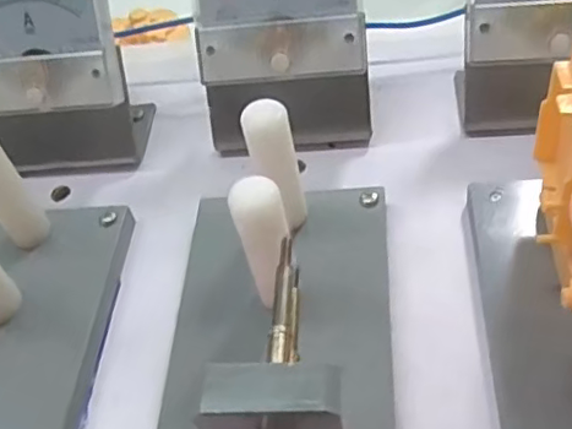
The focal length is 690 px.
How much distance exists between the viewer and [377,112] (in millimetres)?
288

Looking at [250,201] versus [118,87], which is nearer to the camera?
[250,201]

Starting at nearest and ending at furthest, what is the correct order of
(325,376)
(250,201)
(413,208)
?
(325,376), (250,201), (413,208)

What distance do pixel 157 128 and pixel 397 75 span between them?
0.11 m

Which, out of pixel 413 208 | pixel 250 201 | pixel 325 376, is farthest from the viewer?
pixel 413 208

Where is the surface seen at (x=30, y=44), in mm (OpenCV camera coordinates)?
(-100, -66, 270)

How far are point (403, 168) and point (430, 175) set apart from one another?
1.1 centimetres

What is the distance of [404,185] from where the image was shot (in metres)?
0.26

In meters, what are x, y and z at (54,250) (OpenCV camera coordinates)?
(-0.085, 0.013, 0.256)

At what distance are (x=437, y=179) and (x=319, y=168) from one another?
0.05m

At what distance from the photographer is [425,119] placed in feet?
0.92

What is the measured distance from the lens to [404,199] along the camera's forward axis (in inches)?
10.07

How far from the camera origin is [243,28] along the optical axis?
26.0 centimetres

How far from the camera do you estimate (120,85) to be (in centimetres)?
27.0

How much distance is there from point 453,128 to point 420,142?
1.5cm

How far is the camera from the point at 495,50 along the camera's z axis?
248 millimetres

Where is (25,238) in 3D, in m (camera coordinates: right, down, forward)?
(-0.095, 0.009, 0.252)

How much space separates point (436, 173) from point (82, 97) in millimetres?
140

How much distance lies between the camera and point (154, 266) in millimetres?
260

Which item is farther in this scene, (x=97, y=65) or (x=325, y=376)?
(x=97, y=65)

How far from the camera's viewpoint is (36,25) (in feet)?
0.87

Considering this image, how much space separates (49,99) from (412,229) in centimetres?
14.9

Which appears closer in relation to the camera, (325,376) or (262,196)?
(325,376)
